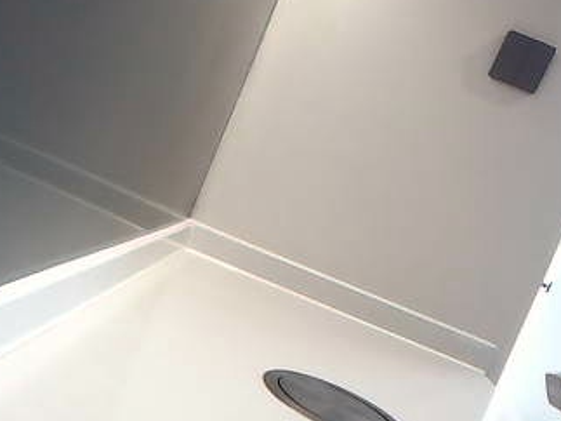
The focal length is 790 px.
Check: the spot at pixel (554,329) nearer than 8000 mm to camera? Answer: Yes.
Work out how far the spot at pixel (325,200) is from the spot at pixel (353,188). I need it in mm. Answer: 53 mm.
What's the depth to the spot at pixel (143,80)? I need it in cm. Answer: 81.9 cm.
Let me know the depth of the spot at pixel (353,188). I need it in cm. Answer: 139.5 cm.
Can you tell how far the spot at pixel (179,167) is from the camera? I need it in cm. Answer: 114.9 cm.
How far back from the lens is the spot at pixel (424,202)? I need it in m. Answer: 1.386 m.
